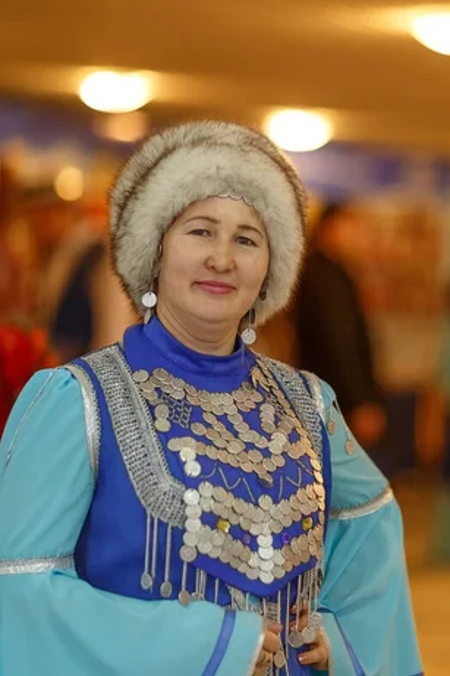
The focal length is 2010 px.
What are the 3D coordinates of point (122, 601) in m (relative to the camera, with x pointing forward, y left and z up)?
(3.11, 0.16, -0.41)

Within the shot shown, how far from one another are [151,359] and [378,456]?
38.2ft

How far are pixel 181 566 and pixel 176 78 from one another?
7794 mm

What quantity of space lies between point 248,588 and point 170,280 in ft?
1.74

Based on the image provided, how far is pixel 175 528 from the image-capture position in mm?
3190

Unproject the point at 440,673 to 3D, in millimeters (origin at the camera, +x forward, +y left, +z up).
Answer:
(8601, -920, -1432)

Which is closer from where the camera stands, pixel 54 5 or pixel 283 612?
pixel 283 612

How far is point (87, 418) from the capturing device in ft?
10.4

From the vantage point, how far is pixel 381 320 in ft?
56.8

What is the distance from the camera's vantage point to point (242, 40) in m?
9.11

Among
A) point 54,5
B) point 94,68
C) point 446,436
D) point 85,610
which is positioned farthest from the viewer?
point 446,436

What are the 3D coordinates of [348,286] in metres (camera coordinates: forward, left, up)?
(9.02, -0.55, 0.23)

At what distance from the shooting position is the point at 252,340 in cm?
359

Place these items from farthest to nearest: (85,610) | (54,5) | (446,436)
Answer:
(446,436) > (54,5) > (85,610)

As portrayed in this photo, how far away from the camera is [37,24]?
340 inches

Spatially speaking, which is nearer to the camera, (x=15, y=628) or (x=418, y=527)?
(x=15, y=628)

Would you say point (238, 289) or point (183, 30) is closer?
point (238, 289)

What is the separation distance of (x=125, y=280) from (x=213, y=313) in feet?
0.89

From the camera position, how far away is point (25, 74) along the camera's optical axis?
10981 mm

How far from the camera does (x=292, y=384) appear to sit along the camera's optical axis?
3668mm

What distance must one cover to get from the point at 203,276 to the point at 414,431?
46.9 feet

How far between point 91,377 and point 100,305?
34.1ft

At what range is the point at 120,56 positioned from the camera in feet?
31.8
